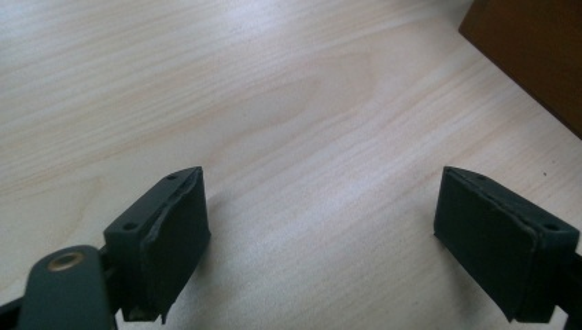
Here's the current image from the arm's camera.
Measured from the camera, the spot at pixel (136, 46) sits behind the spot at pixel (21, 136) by 23 mm.
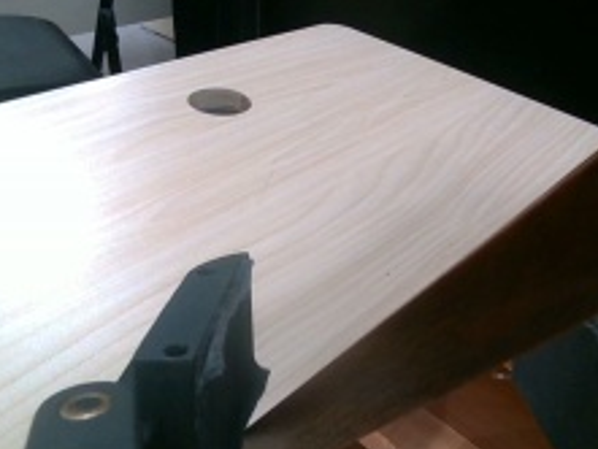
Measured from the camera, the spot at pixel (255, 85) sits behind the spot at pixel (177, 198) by 149 mm.
